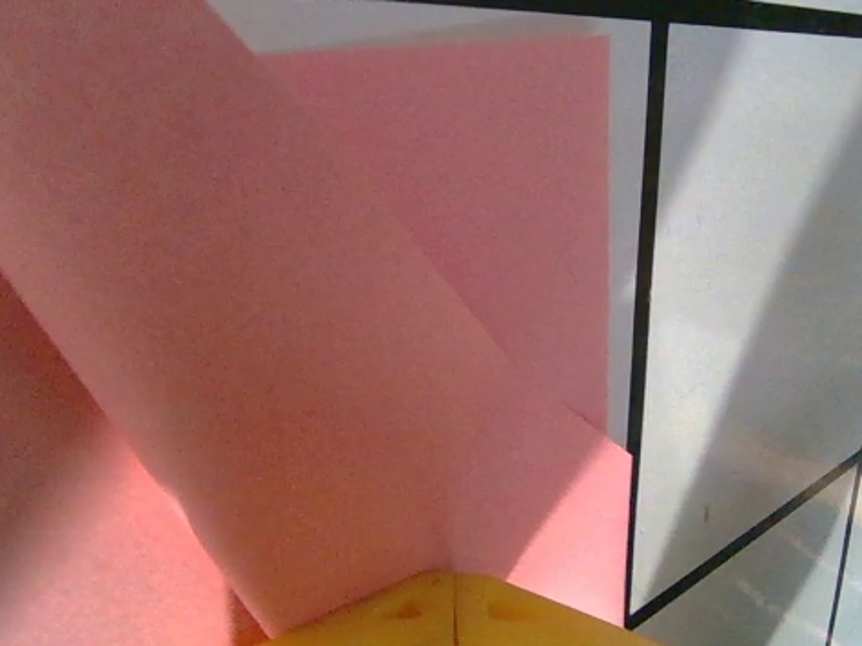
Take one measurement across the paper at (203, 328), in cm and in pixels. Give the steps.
Real size ≈ 3.3 cm
Edges: (111, 418), (367, 169)
Apparent size = √((367 - 111)² + (418 - 169)²) = 357 px
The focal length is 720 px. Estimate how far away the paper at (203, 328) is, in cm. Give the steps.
Depth = focal length × real size / apparent size = 720 × 3.3 / 357 = 6.7 cm
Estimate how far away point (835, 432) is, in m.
0.169
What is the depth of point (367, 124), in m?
0.071
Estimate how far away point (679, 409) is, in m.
0.121
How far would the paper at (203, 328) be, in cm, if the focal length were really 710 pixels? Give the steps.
Depth = focal length × real size / apparent size = 710 × 3.3 / 357 = 6.6 cm
